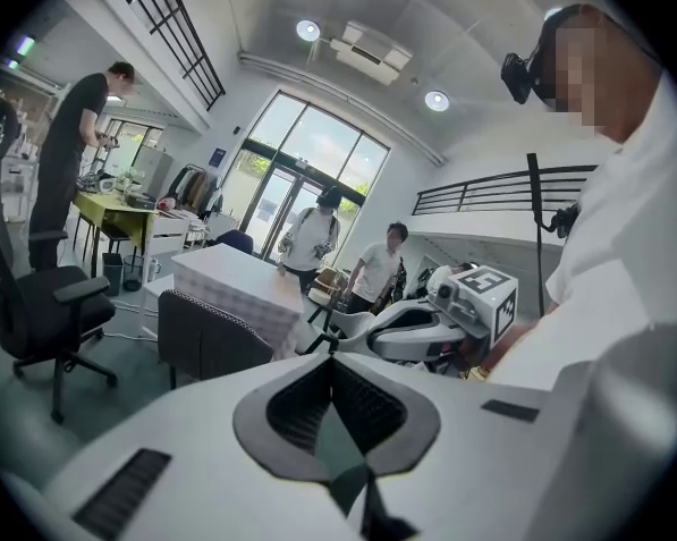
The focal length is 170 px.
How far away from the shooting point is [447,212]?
3282 millimetres

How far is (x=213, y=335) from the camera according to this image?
1.310 feet

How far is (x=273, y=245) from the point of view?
13.225ft

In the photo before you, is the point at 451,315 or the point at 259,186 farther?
the point at 259,186

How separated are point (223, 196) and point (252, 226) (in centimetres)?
102.8

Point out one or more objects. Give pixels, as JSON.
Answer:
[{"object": "tall windows", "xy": [309, 180]}]

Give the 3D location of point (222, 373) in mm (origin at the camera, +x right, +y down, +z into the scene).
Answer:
(-380, 343, 449)

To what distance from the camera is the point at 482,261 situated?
11.413 ft

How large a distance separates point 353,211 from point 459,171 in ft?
9.232

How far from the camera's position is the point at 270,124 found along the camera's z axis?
3337 millimetres

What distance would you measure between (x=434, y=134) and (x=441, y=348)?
19.444 feet

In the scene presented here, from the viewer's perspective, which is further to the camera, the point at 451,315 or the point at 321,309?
the point at 321,309

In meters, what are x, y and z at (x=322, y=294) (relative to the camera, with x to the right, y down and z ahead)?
(-0.319, 0.482, 3.427)

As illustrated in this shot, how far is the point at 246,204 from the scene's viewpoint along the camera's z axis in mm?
3688

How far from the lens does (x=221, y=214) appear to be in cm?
319.8

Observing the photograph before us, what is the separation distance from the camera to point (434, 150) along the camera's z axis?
3.871 m

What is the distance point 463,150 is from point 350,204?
325.3 centimetres

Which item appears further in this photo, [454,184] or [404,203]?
[404,203]
